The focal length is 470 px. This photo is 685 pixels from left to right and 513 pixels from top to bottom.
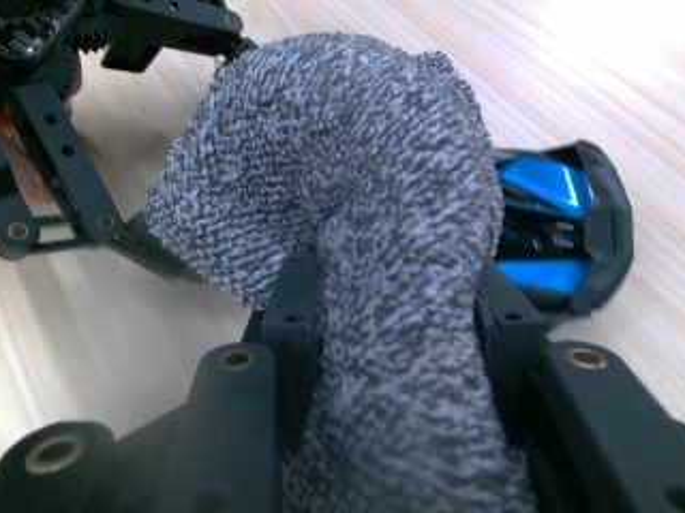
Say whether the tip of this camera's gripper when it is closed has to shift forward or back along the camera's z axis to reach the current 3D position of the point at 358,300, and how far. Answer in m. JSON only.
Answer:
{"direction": "back", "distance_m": 0.039}

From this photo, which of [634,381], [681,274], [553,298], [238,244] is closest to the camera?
[634,381]

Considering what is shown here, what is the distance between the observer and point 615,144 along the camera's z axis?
8.09 inches

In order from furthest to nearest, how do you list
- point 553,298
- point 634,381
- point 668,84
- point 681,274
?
point 668,84 > point 681,274 > point 553,298 > point 634,381

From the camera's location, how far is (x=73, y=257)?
191 millimetres

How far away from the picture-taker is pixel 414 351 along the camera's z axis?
0.219 ft

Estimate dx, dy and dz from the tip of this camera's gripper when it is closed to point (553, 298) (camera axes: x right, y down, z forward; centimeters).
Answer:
(5.5, 0.6, 2.8)

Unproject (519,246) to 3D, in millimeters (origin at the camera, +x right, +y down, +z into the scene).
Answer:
(58, -3, 152)

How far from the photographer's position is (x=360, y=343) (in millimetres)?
70

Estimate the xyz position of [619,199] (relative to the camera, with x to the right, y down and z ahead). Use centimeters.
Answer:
(9.1, -1.9, 15.2)

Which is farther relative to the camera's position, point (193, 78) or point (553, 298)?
point (193, 78)

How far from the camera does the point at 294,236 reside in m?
0.095

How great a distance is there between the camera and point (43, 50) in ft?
0.448

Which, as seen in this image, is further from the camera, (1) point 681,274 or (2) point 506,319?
(1) point 681,274

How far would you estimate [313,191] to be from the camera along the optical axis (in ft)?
0.293

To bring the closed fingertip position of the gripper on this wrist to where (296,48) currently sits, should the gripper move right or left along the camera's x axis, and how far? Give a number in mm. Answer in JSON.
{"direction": "left", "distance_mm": 18}

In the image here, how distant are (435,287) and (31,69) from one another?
139mm

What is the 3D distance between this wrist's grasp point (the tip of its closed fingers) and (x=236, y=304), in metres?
0.082

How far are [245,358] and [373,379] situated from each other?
1.9 cm

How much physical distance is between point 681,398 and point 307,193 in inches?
5.77

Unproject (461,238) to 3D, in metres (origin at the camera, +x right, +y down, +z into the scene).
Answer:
(0.019, -0.003, 0.075)

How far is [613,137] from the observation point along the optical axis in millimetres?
207

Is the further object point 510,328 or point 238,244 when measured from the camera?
point 238,244

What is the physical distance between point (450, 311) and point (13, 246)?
122 millimetres

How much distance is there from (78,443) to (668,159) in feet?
0.768

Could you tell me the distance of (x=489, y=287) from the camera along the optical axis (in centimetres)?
7.9
